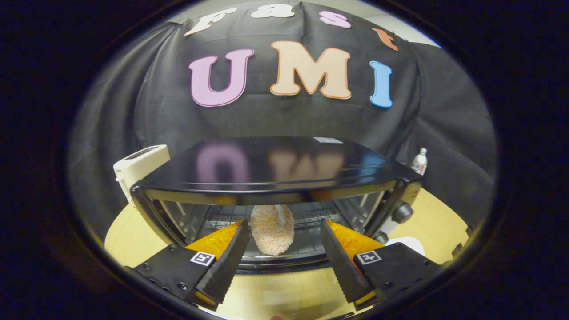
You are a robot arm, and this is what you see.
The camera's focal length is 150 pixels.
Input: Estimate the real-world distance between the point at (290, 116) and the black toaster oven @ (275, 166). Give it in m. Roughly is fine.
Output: 0.46 m
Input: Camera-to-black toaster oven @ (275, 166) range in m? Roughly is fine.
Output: 0.14 m
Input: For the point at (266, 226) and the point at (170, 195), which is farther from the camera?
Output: the point at (266, 226)
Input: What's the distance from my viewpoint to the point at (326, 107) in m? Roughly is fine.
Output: 0.54 m
